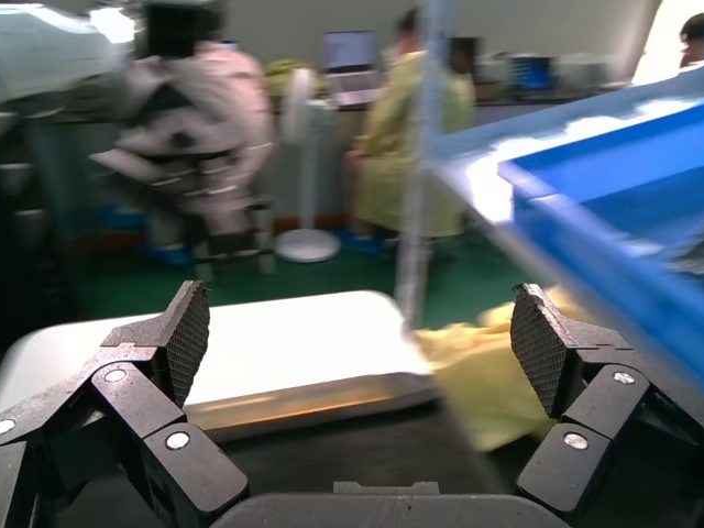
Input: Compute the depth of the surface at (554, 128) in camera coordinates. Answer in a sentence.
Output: The surface at (554, 128) sits about 68.5 cm away.
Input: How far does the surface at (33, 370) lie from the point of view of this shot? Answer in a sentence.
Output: That's 64.6 cm.
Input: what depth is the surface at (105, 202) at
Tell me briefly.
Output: Estimated at 238.5 cm.
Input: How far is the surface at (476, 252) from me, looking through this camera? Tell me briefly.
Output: 272.6 cm from the camera.
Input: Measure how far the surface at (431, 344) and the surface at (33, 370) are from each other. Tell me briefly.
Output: Best guess: 59.9 cm.
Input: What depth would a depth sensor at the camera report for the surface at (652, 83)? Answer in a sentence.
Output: It's 71.3 cm away.
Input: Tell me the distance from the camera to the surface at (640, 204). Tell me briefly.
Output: Roughly 47.7 cm.
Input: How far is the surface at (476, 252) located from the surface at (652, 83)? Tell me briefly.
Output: Roughly 203.9 cm in a straight line.
